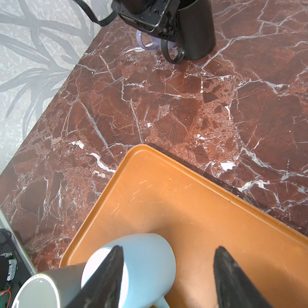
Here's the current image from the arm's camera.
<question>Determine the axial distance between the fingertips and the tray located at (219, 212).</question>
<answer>Estimated 12.7 cm.</answer>
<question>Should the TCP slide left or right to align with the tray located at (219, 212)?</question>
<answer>Hmm, right.</answer>
